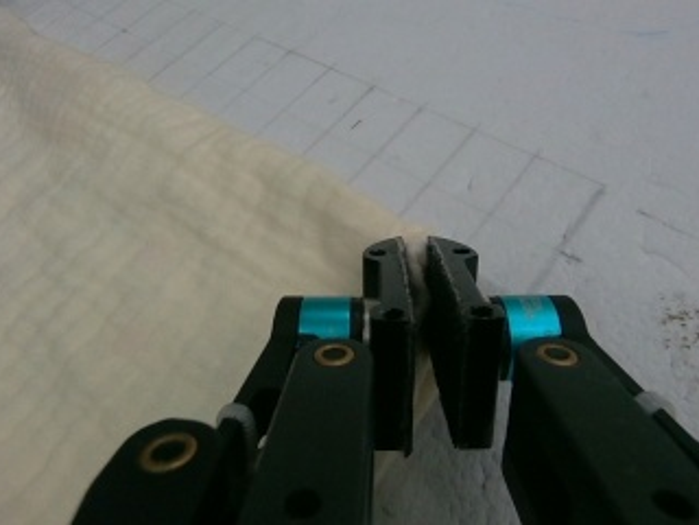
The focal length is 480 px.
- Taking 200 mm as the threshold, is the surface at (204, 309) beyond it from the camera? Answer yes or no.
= No.
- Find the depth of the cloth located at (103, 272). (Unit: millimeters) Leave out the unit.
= 135
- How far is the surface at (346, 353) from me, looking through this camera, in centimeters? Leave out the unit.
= 7.1
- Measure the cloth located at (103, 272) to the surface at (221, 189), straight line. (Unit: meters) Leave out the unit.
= 0.041
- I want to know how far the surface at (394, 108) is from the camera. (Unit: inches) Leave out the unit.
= 5.9
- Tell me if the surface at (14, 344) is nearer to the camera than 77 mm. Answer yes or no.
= No.
